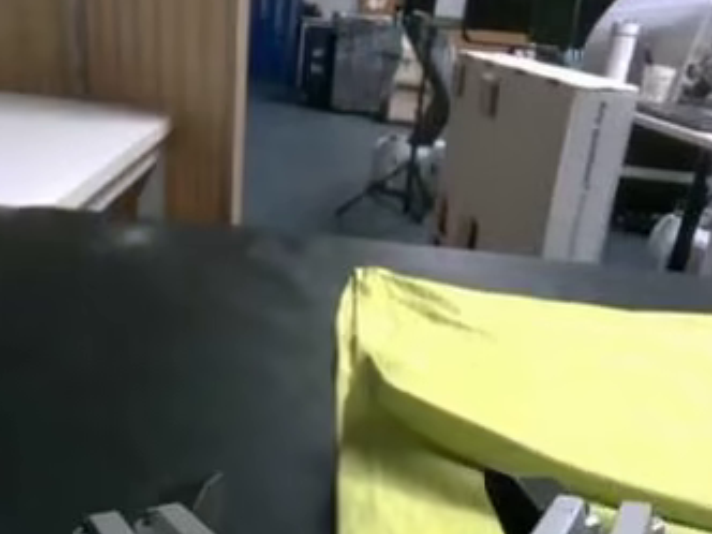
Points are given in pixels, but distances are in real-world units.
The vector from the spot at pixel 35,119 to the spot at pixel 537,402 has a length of 83.7 centimetres.
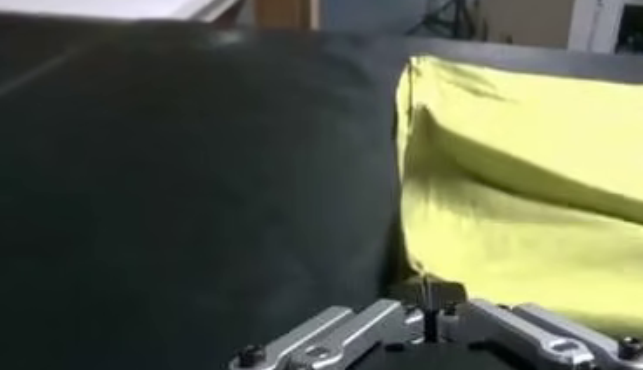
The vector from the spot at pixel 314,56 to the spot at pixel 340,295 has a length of 31.8 centimetres.
